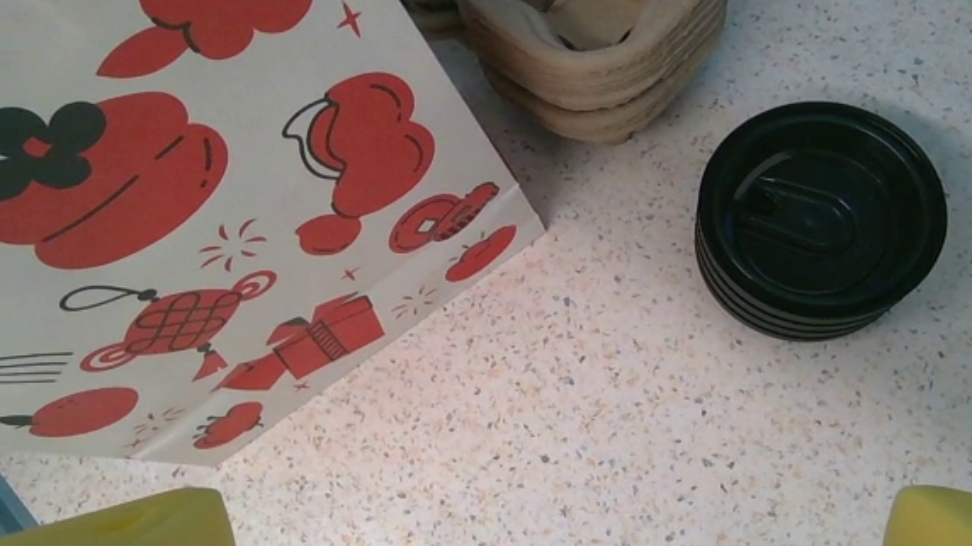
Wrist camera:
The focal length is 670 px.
How far into the scene is the glossy round black lid at pixel x=821, y=203, counting from the camera? Answer: ~268 mm.
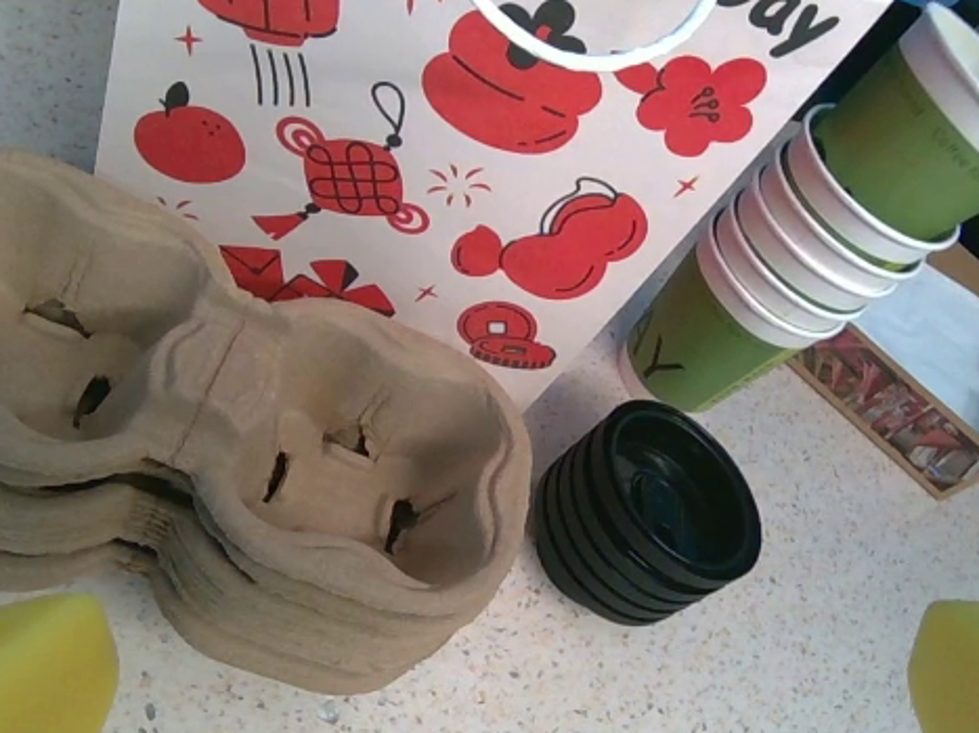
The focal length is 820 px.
How far into the scene is the moulded brown pulp cup carrier at pixel x=63, y=394, counting from the camera? Answer: ~256 mm.
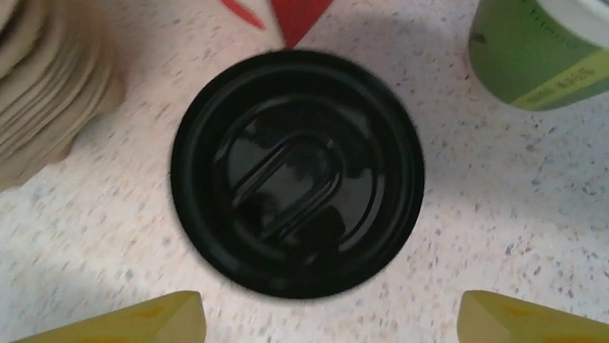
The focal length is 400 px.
How far into the scene is the black lid, counting from the camera? Answer: ~167 mm.
